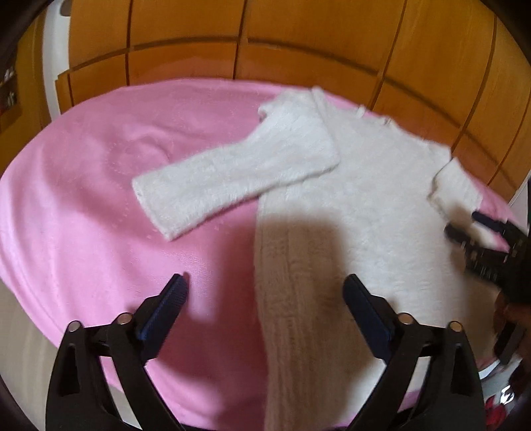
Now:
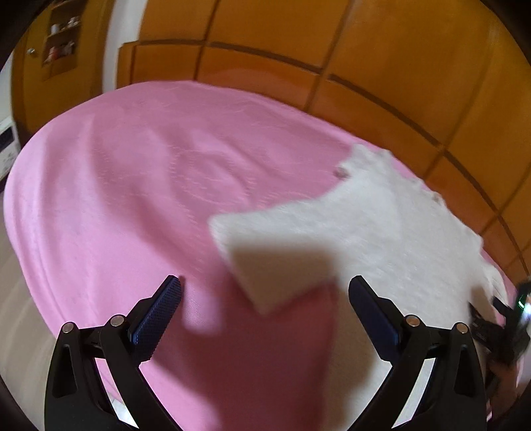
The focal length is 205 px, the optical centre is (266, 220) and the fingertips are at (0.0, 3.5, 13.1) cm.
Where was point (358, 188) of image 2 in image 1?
[279, 123]
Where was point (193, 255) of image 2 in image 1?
[120, 212]
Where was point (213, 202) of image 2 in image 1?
[140, 172]
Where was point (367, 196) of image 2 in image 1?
[290, 127]
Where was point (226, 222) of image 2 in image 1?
[146, 181]
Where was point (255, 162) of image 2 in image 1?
[178, 132]
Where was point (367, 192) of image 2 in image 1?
[288, 123]
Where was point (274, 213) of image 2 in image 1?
[189, 162]
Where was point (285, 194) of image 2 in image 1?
[205, 148]
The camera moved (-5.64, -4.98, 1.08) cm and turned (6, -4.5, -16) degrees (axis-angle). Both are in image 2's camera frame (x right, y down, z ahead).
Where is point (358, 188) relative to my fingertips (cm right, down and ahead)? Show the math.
Same point in image 1: (279, 123)
Lens distortion: too large to triangulate
Depth by eye ≈ 27.7 cm
Right of the camera ≈ 13.7 cm
Down from the camera ≈ -4.7 cm
From the fingertips = (right, down, depth) - fingertips = (13.7, -4.7, 27.7) - (0.0, 3.5, 13.1) = (13.7, -8.2, 14.6) cm
If I closed now, would that point be between the fingertips? no
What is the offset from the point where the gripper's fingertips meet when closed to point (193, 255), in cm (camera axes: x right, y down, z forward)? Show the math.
Same point in image 1: (120, 212)
Lens distortion: too large to triangulate
Depth by eye ≈ 15.0 cm
Right of the camera ≈ -5.6 cm
Down from the camera ≈ 2.7 cm
From the fingertips = (right, down, depth) - fingertips = (-5.6, 2.7, 15.0) - (0.0, 3.5, 13.1) = (-5.6, -0.8, 1.9) cm
If I closed now, would that point be between the fingertips? no
